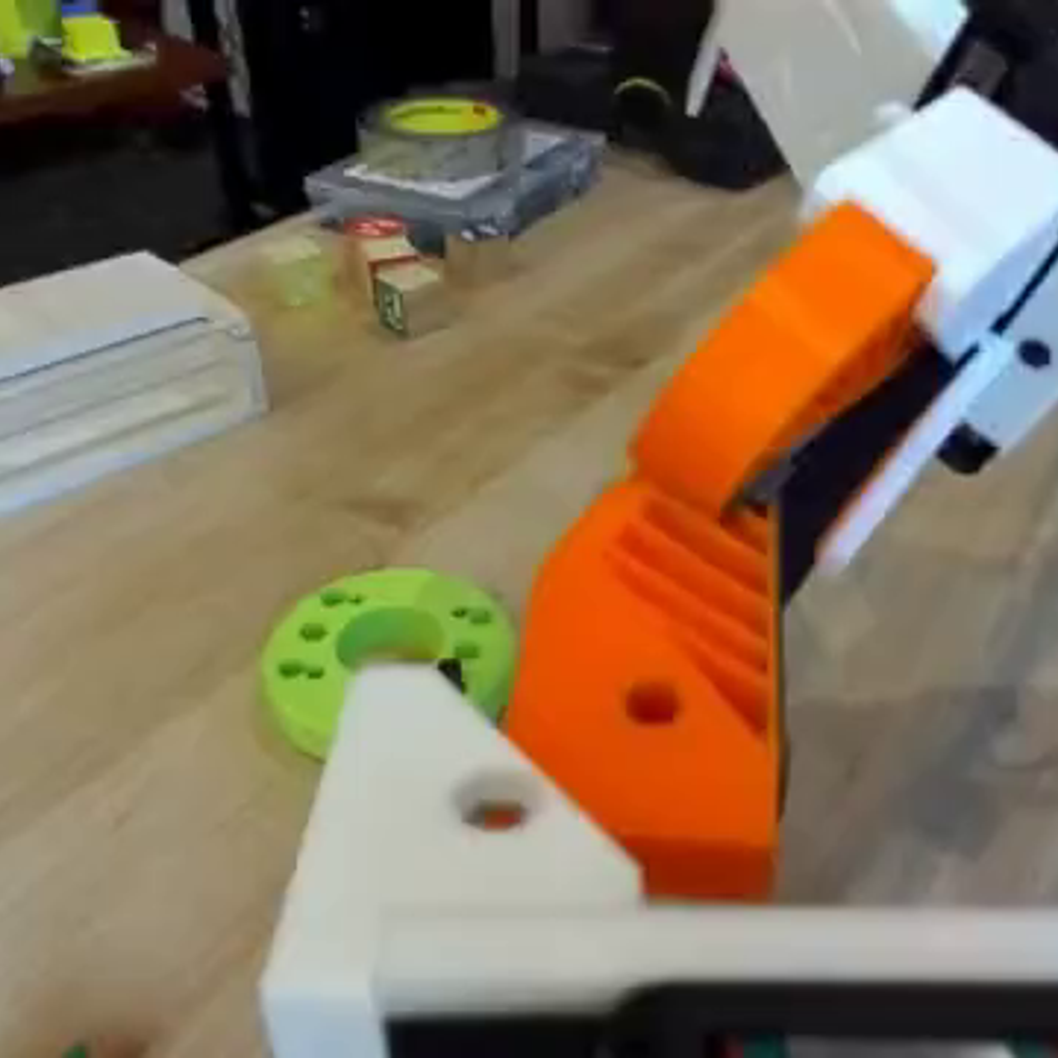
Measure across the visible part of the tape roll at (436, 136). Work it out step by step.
Real size ≈ 10.2 cm
Edge pixels: (360, 138), (512, 138)
Size in pixels = 512 − 360 = 152 px
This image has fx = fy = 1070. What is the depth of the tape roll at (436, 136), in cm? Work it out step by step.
Depth = focal length × real size / size in pixels = 1070 × 10.2 / 152 = 71.8 cm
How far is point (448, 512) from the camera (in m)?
0.480
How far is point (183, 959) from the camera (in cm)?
30.6
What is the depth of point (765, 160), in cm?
81.8
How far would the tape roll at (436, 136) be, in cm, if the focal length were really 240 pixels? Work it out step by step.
Depth = focal length × real size / size in pixels = 240 × 10.2 / 152 = 16.1 cm
